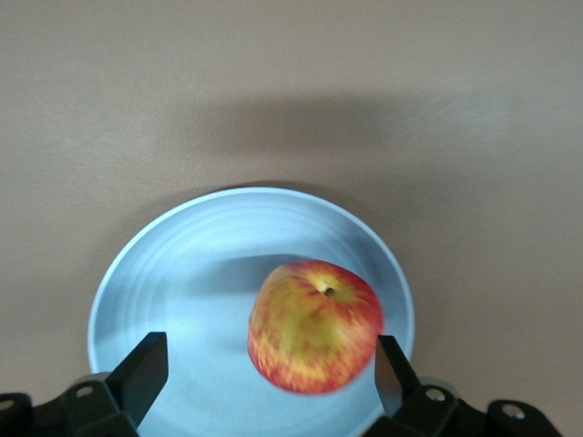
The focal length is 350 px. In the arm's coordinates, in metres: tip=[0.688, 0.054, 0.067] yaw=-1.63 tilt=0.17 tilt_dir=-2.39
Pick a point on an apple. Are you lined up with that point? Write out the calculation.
Apple: at (314, 324)
Where the gripper would land: (272, 355)
Error right in the image ~ 0.019 m
Error up in the image ~ 0.015 m
Image right, in the arm's axes = (cos(yaw), sin(yaw)) = (cos(-1.63), sin(-1.63)) = (-0.059, -0.998)
Image up, in the arm's axes = (-sin(yaw), cos(yaw)) = (0.998, -0.059)
Move = error right * image right + error up * image up = 0.019 * (-0.059, -0.998) + 0.015 * (0.998, -0.059) = (0.014, -0.020) m
Target = tip + move = (0.688, 0.054) + (0.014, -0.020) = (0.702, 0.034) m
Distance to move = sqrt(0.014**2 + (-0.020)**2) = 0.024 m
Lined up (within 0.02 m)? 0.024 >= 0.02, so no
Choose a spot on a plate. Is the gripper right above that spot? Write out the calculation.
Plate: at (164, 274)
Where the gripper would land: (272, 355)
Error right in the image ~ -0.061 m
Error up in the image ~ 0.022 m
Image right, in the arm's axes = (cos(yaw), sin(yaw)) = (cos(-1.63), sin(-1.63)) = (-0.059, -0.998)
Image up, in the arm's axes = (-sin(yaw), cos(yaw)) = (0.998, -0.059)
Move = error right * image right + error up * image up = -0.061 * (-0.059, -0.998) + 0.022 * (0.998, -0.059) = (0.026, 0.060) m
Target = tip + move = (0.688, 0.054) + (0.026, 0.060) = (0.714, 0.114) m
Distance to move = sqrt(0.026**2 + 0.060**2) = 0.065 m
Lined up (within 0.02 m)? 0.065 >= 0.02, so no
